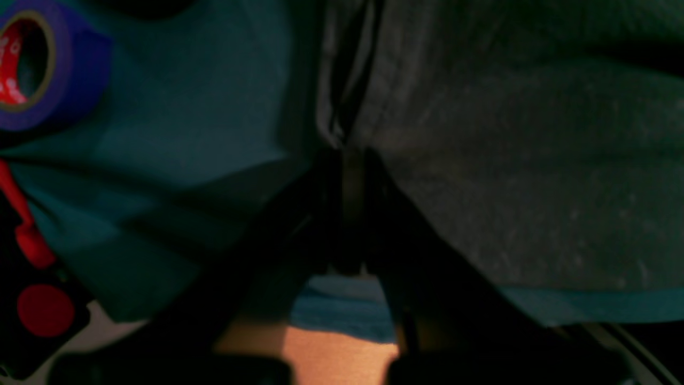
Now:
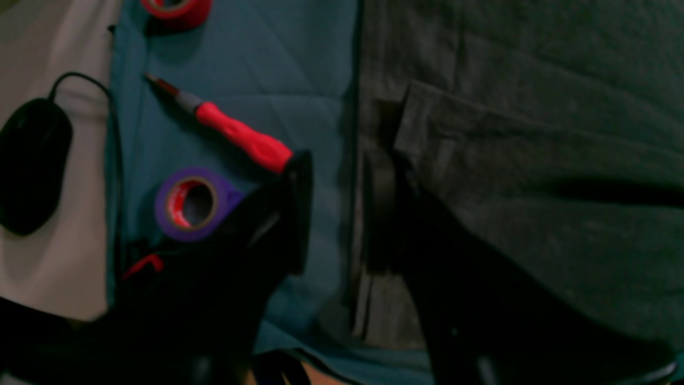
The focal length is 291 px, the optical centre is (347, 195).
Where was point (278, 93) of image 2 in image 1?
out of view
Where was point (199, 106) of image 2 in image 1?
out of view
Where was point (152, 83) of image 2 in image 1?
out of view
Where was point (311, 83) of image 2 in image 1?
out of view
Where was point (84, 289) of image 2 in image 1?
out of view
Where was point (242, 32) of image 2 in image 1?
out of view
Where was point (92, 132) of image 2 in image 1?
out of view
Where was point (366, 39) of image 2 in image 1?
out of view
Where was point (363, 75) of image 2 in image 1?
out of view
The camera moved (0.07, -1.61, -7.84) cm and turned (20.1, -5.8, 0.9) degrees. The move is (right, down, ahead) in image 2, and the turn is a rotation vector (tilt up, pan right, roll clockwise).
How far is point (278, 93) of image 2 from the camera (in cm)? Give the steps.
Match in image 1: out of view, so can't triangulate
Estimated depth ≈ 21.4 cm
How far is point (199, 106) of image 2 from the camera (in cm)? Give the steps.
Match in image 1: out of view, so can't triangulate
Estimated depth ≈ 20.8 cm
